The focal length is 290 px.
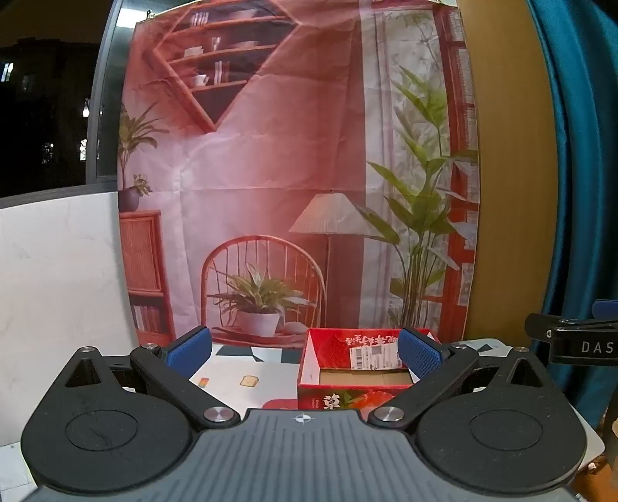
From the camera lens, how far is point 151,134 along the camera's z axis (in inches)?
35.05

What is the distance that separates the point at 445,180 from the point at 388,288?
401 mm

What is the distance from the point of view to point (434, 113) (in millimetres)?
773

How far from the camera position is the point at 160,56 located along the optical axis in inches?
32.17

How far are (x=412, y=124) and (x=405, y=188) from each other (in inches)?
8.18

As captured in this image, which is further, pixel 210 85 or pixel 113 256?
pixel 113 256

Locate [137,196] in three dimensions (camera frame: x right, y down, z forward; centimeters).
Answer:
(-62.2, -23.0, 94.2)

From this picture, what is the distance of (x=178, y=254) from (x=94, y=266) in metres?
0.499

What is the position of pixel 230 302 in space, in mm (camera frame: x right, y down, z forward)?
(-254, 155, 983)

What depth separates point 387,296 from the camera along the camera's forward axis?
3.036ft

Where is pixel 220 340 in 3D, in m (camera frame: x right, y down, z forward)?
(-0.305, 0.307, 1.013)

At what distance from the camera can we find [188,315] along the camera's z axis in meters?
1.019

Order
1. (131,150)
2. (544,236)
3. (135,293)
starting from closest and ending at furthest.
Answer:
(544,236) < (131,150) < (135,293)

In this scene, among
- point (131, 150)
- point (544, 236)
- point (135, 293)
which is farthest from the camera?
point (135, 293)

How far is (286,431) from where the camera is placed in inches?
2.18

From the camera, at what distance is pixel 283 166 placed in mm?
864

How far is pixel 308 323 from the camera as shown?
97.4 centimetres

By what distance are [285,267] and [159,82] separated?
0.852 meters

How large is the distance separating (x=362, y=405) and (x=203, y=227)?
29.42 inches

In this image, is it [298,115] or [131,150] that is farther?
[131,150]

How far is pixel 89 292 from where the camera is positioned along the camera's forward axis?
3.411ft

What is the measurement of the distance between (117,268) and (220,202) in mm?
682
